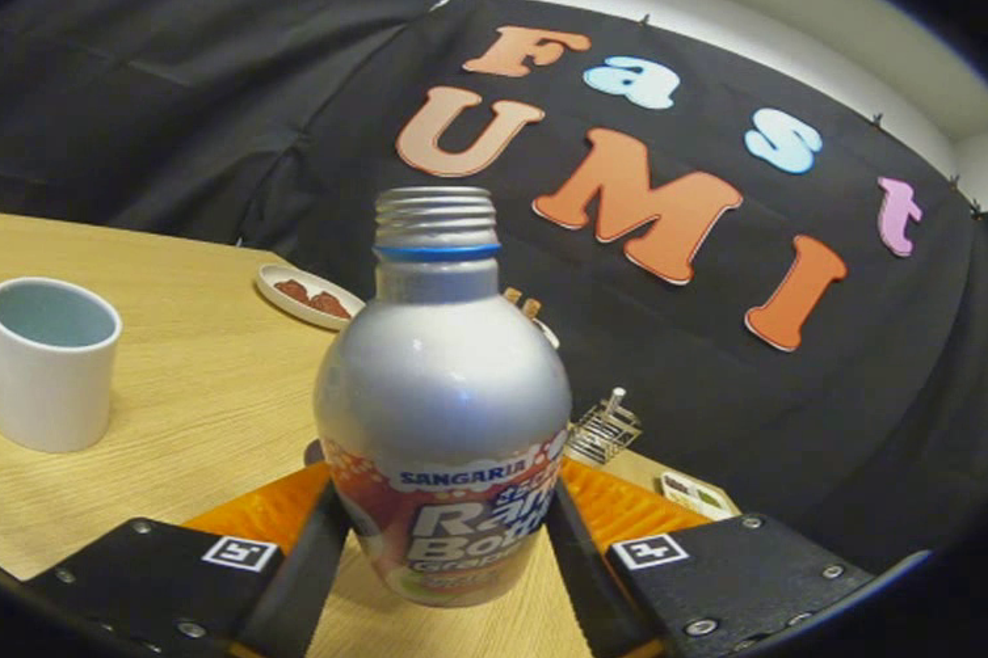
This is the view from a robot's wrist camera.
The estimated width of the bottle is 6.0 centimetres.
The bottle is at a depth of 8.5 centimetres.
